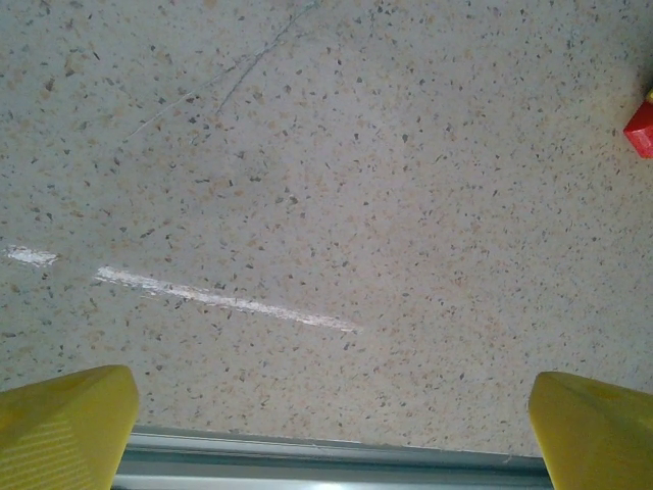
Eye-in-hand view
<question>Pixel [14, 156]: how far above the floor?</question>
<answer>0.0 centimeters</answer>
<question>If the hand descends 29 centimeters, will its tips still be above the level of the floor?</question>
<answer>No</answer>
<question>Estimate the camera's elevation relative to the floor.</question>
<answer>19.0 centimeters</answer>
